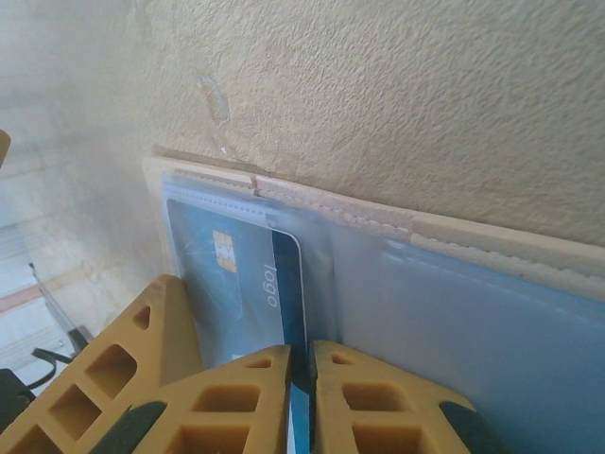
The estimated depth of the blue card at <236, 273> from the camera is 0.103 meters.
The card holder at <397, 227> is at a depth of 0.067 meters.
The distance from the camera to the surface at <182, 82> is 0.103 meters.
